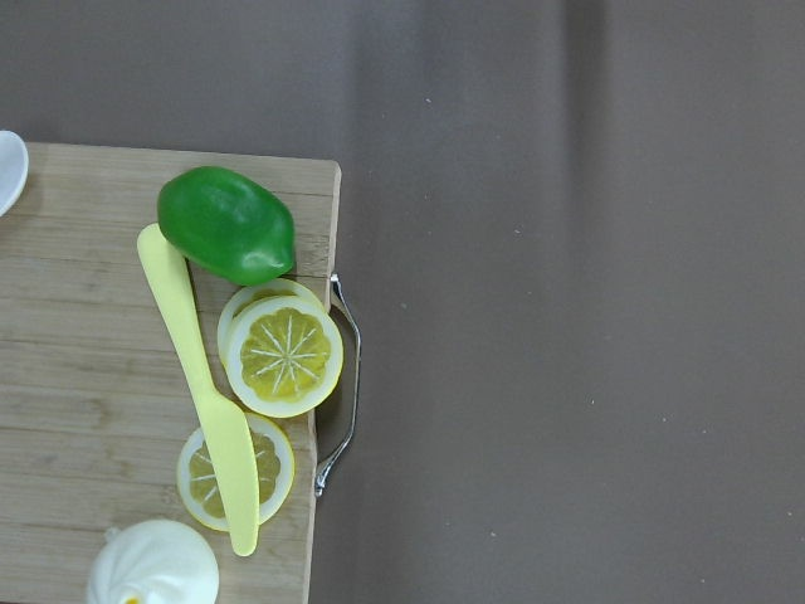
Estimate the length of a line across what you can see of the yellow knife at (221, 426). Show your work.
Real size: about 16.9 cm
Endpoints: (156, 224), (257, 539)
Size in pixels = sqrt((257 - 156)^2 + (539 - 224)^2) = 331 px
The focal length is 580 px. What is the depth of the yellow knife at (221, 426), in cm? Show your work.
Distance = focal length * real size / size in pixels = 580 * 16.9 / 331 = 29.6 cm
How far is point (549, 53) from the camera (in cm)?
34.1
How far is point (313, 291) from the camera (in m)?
0.308
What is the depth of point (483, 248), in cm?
32.7
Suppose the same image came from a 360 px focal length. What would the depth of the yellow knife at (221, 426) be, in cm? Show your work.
Distance = focal length * real size / size in pixels = 360 * 16.9 / 331 = 18.4 cm
